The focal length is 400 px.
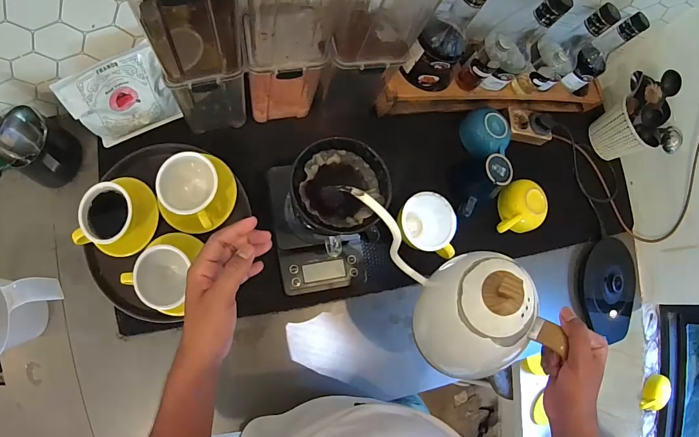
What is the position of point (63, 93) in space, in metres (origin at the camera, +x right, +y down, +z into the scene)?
(-0.363, -0.175, 0.400)

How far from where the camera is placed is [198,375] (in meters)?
0.33

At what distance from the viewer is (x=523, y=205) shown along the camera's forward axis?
25.49 inches

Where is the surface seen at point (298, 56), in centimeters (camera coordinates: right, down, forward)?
(-5.9, -20.3, 46.1)

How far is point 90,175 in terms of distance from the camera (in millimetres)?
560

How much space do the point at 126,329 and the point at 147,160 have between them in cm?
26.3

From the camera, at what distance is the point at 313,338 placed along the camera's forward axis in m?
0.58

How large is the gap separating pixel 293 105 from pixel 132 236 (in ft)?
1.06

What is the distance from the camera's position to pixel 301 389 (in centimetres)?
57.5

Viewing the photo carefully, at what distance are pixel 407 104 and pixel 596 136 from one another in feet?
1.49

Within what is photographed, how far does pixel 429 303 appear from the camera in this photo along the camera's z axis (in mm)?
413

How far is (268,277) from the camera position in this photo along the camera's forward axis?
58.7cm

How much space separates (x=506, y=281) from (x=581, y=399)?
0.15m

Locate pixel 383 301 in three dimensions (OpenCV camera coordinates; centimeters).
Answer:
(5.7, 13.4, 63.1)

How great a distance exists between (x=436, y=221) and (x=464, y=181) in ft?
0.35

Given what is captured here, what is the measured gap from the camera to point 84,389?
19.17 inches

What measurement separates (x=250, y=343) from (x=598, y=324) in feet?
2.23

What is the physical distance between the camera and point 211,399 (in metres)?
0.34
